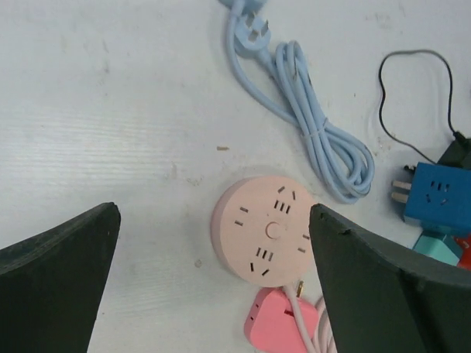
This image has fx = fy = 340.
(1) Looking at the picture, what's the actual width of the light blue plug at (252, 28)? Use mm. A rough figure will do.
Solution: 34 mm.
